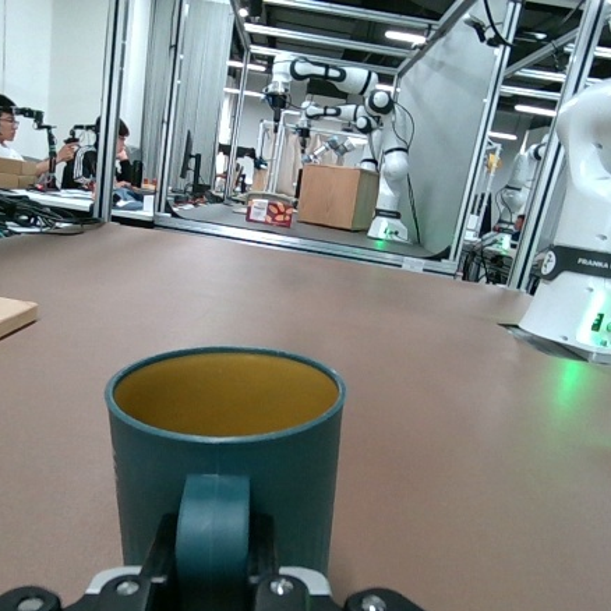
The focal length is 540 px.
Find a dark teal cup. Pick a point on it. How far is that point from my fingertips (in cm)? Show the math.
Where the fingertips would meet: at (215, 545), depth ≈ 16.4 cm
Dark teal cup: at (268, 463), depth ≈ 14.3 cm
Ahead = object depth − fingertip depth = 14.3 − 16.4 = -2.1 cm
Right of the fingertips ≈ 1.5 cm
Down from the fingertips ≈ -3.0 cm
Distance = √(ahead² + right² + down²) = √((-2.1)² + 1.5² + (-3.0)²) = 4.0 cm
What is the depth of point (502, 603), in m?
0.243
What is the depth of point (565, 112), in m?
0.816
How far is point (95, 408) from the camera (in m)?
0.376
